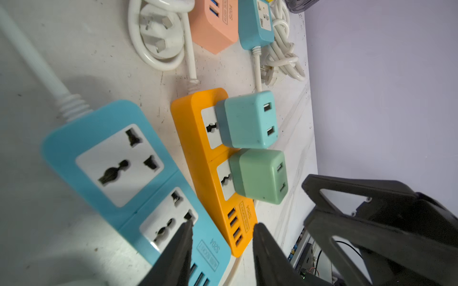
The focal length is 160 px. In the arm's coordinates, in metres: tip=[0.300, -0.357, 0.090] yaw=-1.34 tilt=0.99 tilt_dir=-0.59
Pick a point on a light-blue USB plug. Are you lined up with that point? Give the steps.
Light-blue USB plug: pixel (250, 120)
Where the gripper would land, going straight down: (186, 217)
Error right in the image ~ 0.028 m
Error up in the image ~ 0.068 m
Image right, in the arm's axes = (cos(yaw), sin(yaw)) = (cos(-1.34), sin(-1.34)) = (0.229, -0.973)
Image up, in the arm's axes = (-sin(yaw), cos(yaw)) = (0.973, 0.229)
Move = error right * image right + error up * image up = 0.028 * (0.229, -0.973) + 0.068 * (0.973, 0.229) = (0.073, -0.012) m
Goal = tip + move = (0.300, -0.357) + (0.073, -0.012) = (0.373, -0.369) m
Length of the move = sqrt(0.073**2 + (-0.012)**2) = 0.074 m
Lined up (within 0.02 m)? 0.074 >= 0.02, so no
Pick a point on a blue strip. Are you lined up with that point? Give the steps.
Blue strip: pixel (111, 164)
Where the gripper would land, going straight down: (186, 217)
Error right in the image ~ -0.050 m
Error up in the image ~ 0.037 m
Image right, in the arm's axes = (cos(yaw), sin(yaw)) = (cos(-1.34), sin(-1.34)) = (0.229, -0.973)
Image up, in the arm's axes = (-sin(yaw), cos(yaw)) = (0.973, 0.229)
Move = error right * image right + error up * image up = -0.050 * (0.229, -0.973) + 0.037 * (0.973, 0.229) = (0.025, 0.057) m
Goal = tip + move = (0.300, -0.357) + (0.025, 0.057) = (0.325, -0.300) m
Length of the move = sqrt(0.025**2 + 0.057**2) = 0.062 m
Lined up (within 0.02 m)? 0.062 >= 0.02, so no
